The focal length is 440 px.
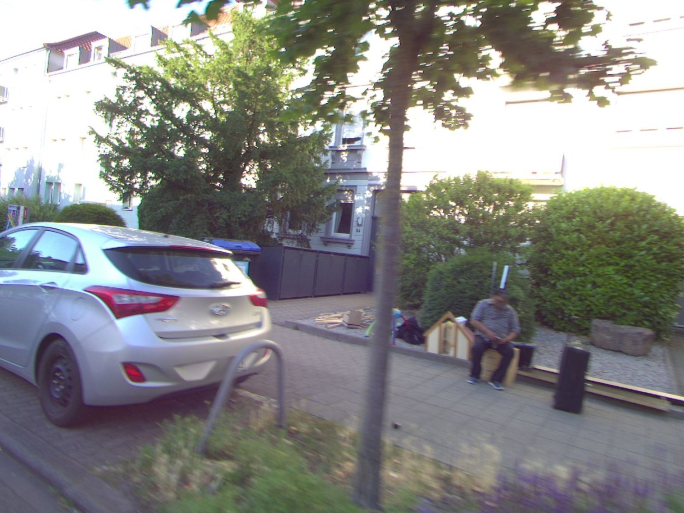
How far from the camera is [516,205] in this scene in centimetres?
908

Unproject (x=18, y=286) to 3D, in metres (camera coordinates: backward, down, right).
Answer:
(-3.77, 0.24, -2.62)

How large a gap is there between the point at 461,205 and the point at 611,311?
373 centimetres

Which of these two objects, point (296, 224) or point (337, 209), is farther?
point (337, 209)

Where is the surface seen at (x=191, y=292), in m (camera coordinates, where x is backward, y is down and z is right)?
(-3.52, 0.27, -1.16)

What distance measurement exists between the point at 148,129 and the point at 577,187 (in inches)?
433

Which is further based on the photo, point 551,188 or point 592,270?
point 551,188

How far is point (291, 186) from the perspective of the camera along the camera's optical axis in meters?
11.4

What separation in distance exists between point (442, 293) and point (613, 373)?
2835 mm

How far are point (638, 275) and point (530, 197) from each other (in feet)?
8.50

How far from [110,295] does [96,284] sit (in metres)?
0.13

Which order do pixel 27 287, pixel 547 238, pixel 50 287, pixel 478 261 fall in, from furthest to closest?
pixel 547 238, pixel 478 261, pixel 27 287, pixel 50 287

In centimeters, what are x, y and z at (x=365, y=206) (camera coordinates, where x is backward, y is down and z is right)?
(-1641, -176, 89)

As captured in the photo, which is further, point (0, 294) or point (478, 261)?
point (478, 261)

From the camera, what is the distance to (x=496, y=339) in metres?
5.63

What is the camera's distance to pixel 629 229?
881 centimetres

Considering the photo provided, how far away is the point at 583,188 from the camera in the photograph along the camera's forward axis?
1039 cm

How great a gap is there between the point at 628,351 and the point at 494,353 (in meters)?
3.60

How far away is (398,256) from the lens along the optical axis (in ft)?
8.24

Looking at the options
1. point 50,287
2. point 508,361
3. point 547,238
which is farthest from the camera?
point 547,238

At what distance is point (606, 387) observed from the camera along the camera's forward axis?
5534 mm

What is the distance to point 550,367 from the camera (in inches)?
257

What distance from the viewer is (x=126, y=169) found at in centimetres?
1303
